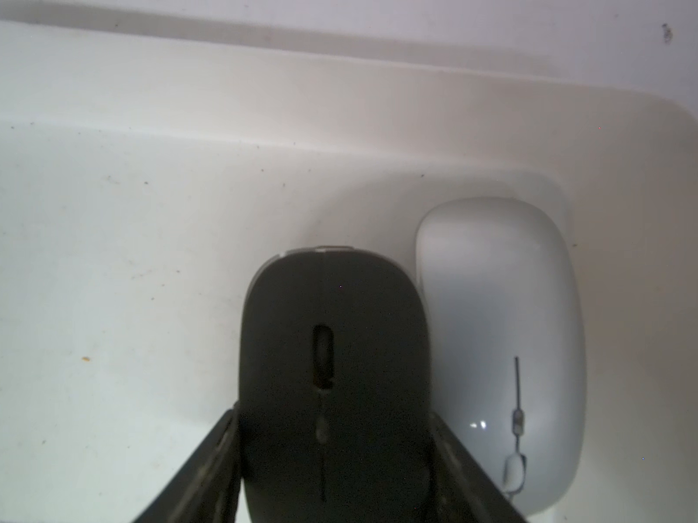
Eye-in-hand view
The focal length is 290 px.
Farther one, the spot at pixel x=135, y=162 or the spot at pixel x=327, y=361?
the spot at pixel x=135, y=162
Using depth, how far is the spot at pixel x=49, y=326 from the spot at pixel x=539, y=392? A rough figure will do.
~0.19 meters
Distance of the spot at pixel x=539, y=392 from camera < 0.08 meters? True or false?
false
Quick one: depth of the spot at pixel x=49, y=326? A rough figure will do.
~0.11 meters
